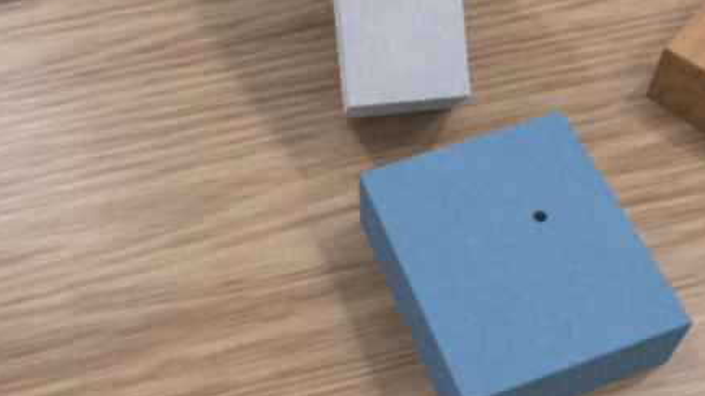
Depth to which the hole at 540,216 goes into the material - 0.5cm
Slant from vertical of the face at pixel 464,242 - 90°
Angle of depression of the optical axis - 56°
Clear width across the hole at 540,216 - 0.5cm
